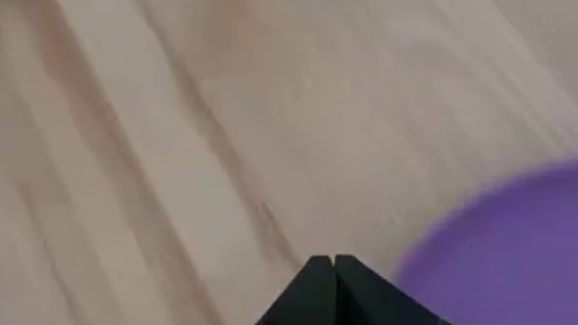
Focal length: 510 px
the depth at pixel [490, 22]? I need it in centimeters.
23.0 centimeters

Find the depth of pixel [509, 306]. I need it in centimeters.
20.1 centimeters

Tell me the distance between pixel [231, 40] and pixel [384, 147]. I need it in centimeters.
9.7 centimeters

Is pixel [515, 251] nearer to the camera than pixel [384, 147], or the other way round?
pixel [515, 251]

